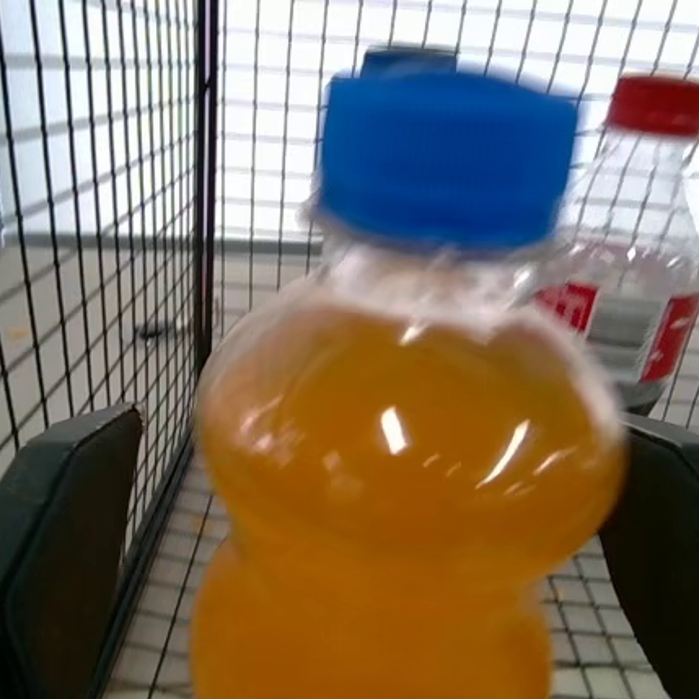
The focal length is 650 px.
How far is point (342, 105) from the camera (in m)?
0.070
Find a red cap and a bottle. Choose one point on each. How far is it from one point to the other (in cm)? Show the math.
Red cap: at (650, 105), depth ≈ 19.8 cm
Bottle: at (636, 268), depth ≈ 20.6 cm
Gap across the image ≈ 4.9 cm
Depth gap = 20.6 - 19.8 = 0.8 cm
Straight-line distance = sqrt(gap across the image^2 + depth gap^2) = sqrt(4.9^2 + 0.8^2) = 5.0 cm
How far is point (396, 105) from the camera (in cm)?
6.7
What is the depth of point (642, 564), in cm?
8.0
